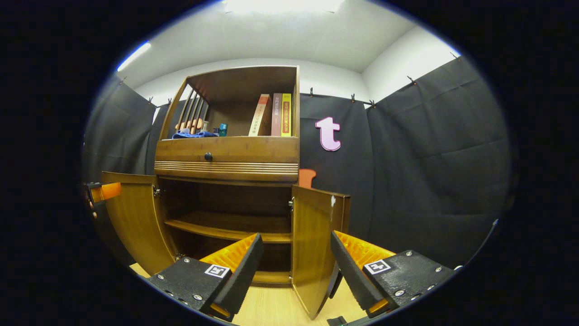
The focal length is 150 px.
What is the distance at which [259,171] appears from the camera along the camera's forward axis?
17.27 inches

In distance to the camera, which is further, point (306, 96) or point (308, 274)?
point (306, 96)

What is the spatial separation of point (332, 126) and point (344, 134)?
0.422 ft

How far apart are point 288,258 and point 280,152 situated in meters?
0.741

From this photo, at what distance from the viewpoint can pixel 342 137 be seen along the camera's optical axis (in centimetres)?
109.3

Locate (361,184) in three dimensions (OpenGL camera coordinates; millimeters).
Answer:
(550, -162, -1023)

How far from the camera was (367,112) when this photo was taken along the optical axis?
1.225 m

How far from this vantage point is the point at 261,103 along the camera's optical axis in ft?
2.114

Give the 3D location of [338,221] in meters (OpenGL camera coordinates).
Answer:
(0.061, -0.079, -0.167)

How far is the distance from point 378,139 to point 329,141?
472 mm

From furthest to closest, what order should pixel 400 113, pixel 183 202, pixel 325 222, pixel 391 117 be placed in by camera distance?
pixel 391 117, pixel 400 113, pixel 183 202, pixel 325 222

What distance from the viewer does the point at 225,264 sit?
0.076 metres

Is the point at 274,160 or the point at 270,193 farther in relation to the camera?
the point at 270,193

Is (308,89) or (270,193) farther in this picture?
(308,89)

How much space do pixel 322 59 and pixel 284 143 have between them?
95.04 inches

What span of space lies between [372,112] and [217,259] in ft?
5.131

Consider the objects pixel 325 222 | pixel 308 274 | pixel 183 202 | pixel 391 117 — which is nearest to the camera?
pixel 325 222

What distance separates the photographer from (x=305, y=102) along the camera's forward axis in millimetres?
1149

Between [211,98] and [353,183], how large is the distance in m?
1.247

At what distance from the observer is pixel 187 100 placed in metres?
0.585

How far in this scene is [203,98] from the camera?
73.9 centimetres

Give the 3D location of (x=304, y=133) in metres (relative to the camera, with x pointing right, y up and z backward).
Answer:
(0.103, 0.283, -1.067)

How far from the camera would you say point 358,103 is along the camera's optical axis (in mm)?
1201
